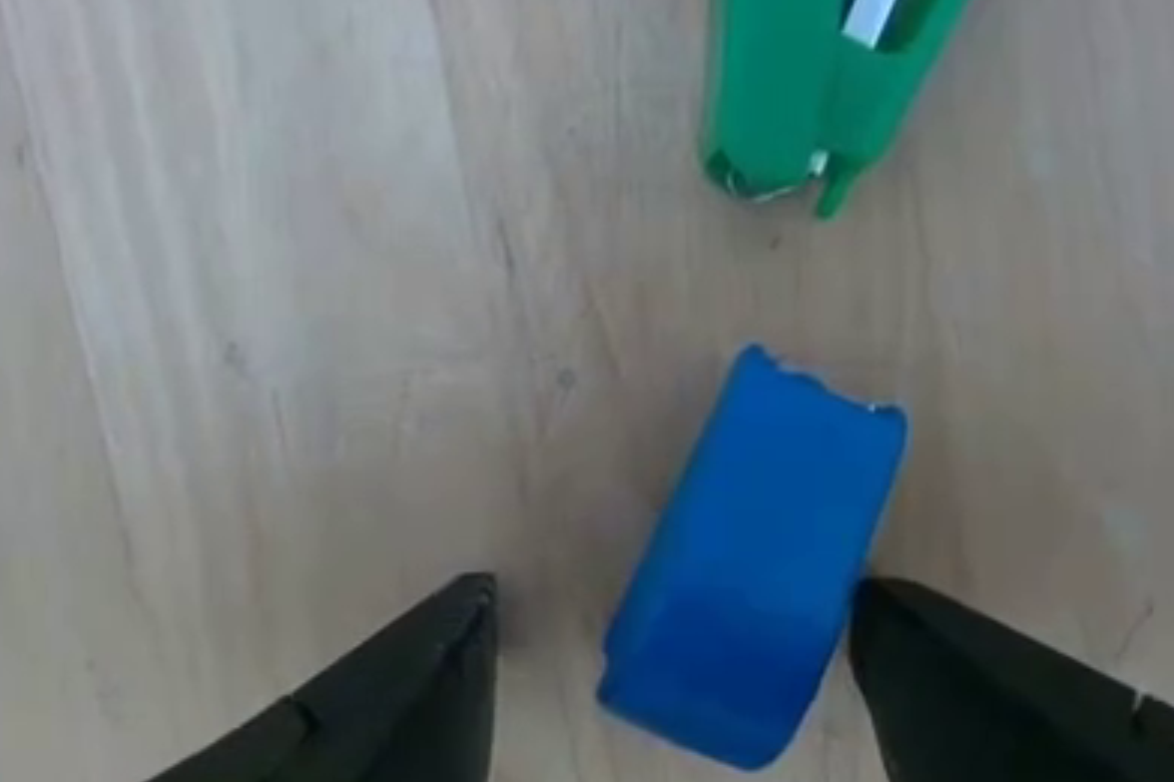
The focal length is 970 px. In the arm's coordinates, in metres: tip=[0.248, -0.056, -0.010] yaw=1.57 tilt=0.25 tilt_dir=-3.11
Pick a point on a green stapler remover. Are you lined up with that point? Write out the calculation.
Green stapler remover: at (849, 37)
Where the gripper would land: (675, 604)
Offset right in the picture ≈ 0.015 m
Offset up in the picture ≈ 0.057 m
Picture right, in the arm's axes = (cos(yaw), sin(yaw)) = (cos(1.57), sin(1.57)) = (0.001, 1.000)
Picture up, in the arm's axes = (-sin(yaw), cos(yaw)) = (-1.000, 0.001)
Move = offset right × picture right + offset up × picture up = 0.015 × (0.001, 1.000) + 0.057 × (-1.000, 0.001) = (-0.057, 0.015) m
Target = tip + move = (0.248, -0.056) + (-0.057, 0.015) = (0.191, -0.041) m
Length of the move = √((-0.057)² + 0.015²) = 0.059 m
Lined up (within 0.02 m)? 0.059 ≥ 0.02, so no
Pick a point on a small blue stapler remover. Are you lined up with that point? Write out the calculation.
Small blue stapler remover: at (759, 558)
Where the gripper would land: (675, 604)
Offset right in the picture ≈ 0.007 m
Offset up in the picture ≈ 0.010 m
Picture right, in the arm's axes = (cos(yaw), sin(yaw)) = (cos(1.57), sin(1.57)) = (0.001, 1.000)
Picture up, in the arm's axes = (-sin(yaw), cos(yaw)) = (-1.000, 0.001)
Move = offset right × picture right + offset up × picture up = 0.007 × (0.001, 1.000) + 0.010 × (-1.000, 0.001) = (-0.010, 0.007) m
Target = tip + move = (0.248, -0.056) + (-0.010, 0.007) = (0.238, -0.049) m
Length of the move = √((-0.010)² + 0.007²) = 0.012 m
Lined up (within 0.02 m)? 0.012 < 0.02, so yes
